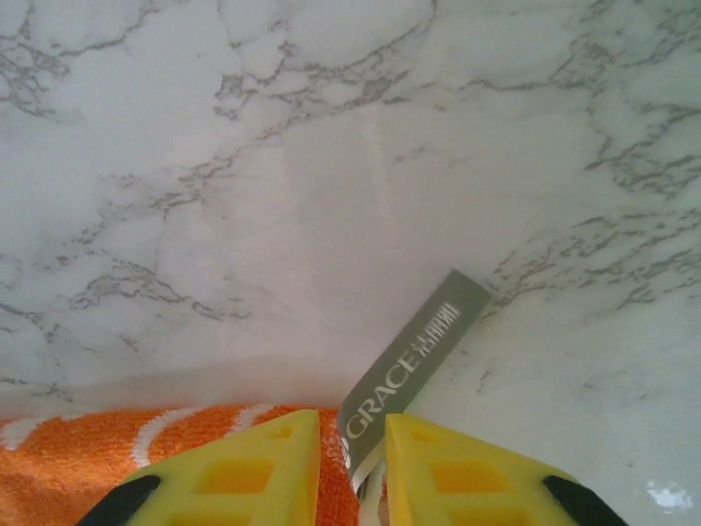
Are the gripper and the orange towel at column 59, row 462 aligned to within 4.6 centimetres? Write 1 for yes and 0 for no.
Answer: 0
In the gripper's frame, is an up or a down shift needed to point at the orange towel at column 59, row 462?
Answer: down
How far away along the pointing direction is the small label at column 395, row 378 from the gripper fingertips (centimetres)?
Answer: 1.1
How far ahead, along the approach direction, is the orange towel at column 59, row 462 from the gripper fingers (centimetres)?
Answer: 3.0
